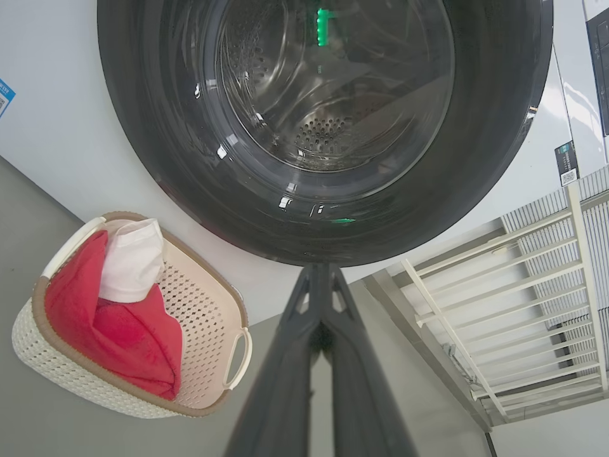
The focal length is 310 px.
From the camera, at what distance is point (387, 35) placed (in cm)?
35.6

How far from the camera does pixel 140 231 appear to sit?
450mm

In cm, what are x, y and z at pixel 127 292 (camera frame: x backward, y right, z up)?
(-44.4, -24.8, -9.1)

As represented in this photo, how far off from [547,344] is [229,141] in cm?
212.2

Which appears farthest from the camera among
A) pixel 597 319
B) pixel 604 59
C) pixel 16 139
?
pixel 597 319

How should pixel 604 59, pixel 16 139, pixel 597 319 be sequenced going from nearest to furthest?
1. pixel 604 59
2. pixel 16 139
3. pixel 597 319

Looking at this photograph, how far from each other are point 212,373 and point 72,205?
35.1 cm

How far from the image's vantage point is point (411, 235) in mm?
432

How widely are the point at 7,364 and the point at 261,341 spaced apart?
0.470 m

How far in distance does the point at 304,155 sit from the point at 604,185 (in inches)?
60.93

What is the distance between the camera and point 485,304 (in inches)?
60.97

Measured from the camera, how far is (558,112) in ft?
1.192

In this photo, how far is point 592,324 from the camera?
1.520 meters

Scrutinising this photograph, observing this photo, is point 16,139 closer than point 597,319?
Yes

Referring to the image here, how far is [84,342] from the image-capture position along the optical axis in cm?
36.7

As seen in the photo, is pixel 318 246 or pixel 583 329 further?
pixel 583 329

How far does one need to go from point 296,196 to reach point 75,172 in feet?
1.111

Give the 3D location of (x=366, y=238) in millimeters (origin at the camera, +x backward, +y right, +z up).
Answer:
(-448, 92, -16)

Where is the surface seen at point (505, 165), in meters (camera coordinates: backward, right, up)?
(-0.357, 0.245, 0.077)

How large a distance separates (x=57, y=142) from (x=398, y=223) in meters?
0.506

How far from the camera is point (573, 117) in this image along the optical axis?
0.367 m

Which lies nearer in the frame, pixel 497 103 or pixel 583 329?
pixel 497 103

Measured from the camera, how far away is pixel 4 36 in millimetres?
371
